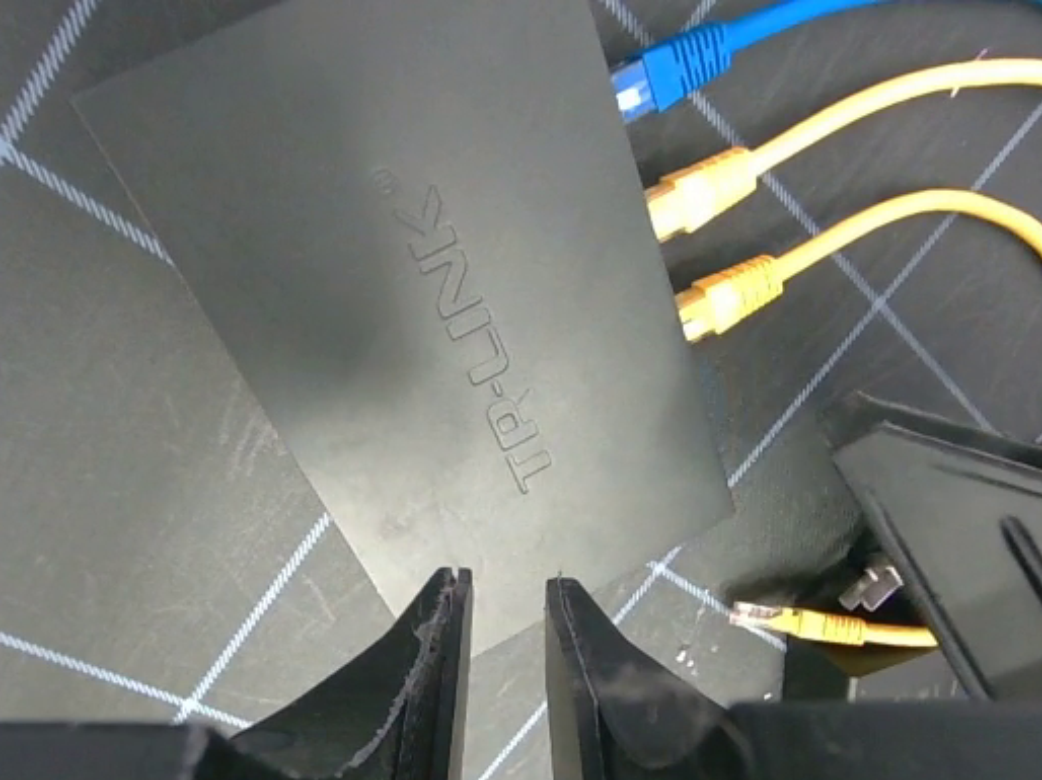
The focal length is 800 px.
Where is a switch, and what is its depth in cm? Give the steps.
Position in the image: (420, 304)
Edge pixels: (255, 388), (637, 179)
Apparent size = √((637 − 255)² + (388 − 179)²) = 435 px
Actual size ≈ 9.7 cm
Distance = focal length × actual size / apparent size = 800 × 9.7 / 435 = 17.8 cm
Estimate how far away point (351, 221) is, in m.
0.164
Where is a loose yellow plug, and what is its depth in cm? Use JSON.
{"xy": [805, 618], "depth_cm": 26.7}
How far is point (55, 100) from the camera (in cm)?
16.0
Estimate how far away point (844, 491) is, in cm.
27.7
